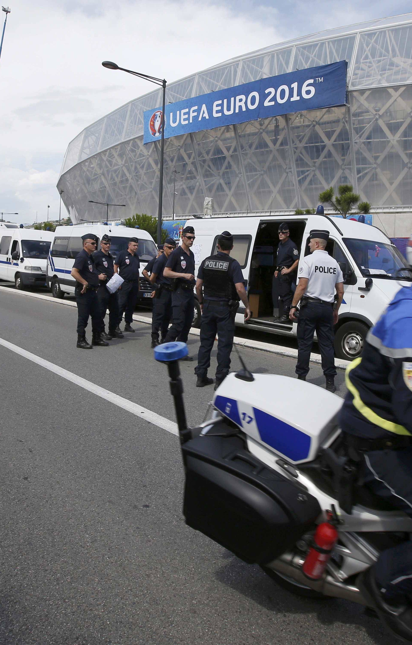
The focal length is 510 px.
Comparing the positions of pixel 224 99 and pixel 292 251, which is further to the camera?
pixel 224 99

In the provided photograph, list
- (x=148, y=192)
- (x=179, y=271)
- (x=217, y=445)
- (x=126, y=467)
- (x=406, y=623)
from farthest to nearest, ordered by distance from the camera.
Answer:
(x=148, y=192) → (x=179, y=271) → (x=126, y=467) → (x=217, y=445) → (x=406, y=623)

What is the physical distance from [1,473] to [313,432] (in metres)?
2.58

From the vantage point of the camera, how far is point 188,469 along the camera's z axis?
7.17 ft

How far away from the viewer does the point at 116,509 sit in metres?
3.21

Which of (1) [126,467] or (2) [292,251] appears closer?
(1) [126,467]

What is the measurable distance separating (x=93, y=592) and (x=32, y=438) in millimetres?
2159

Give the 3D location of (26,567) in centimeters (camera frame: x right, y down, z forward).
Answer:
(-92, 125, 263)

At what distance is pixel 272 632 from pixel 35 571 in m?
1.22

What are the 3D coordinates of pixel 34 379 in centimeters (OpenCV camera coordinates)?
(-209, 69, 626)

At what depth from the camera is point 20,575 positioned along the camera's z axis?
256 centimetres

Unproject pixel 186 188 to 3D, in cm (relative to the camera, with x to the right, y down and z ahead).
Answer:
(-202, -1391, 5334)

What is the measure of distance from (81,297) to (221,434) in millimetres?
6571

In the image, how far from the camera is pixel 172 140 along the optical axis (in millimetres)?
52531

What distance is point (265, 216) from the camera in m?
9.39

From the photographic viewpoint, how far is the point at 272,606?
7.78ft

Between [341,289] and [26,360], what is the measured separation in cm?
438

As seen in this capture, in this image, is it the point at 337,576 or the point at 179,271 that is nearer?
the point at 337,576

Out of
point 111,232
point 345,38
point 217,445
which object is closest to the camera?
point 217,445

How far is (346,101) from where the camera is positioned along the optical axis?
37844mm

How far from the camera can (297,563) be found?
2.07 metres

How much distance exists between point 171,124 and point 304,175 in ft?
46.4

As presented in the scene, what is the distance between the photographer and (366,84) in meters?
37.2
